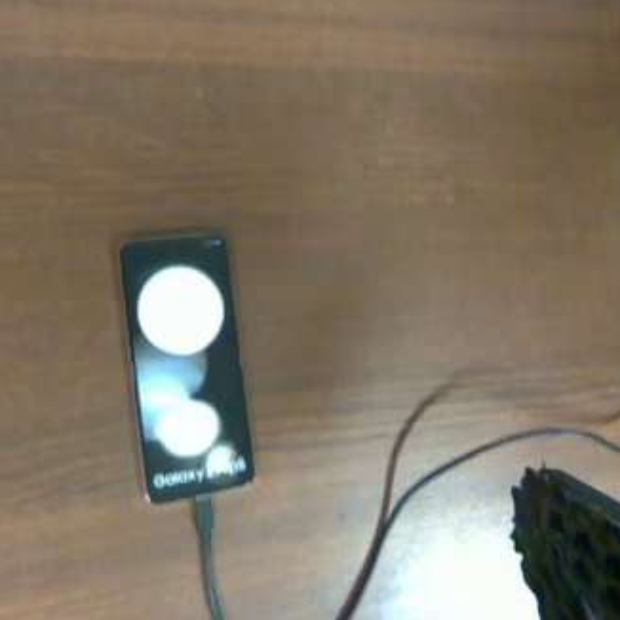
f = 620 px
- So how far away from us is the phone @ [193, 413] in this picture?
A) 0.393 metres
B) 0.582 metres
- A)
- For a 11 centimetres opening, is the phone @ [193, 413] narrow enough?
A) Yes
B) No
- A)
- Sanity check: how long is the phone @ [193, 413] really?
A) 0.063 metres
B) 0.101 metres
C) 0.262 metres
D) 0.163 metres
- D)
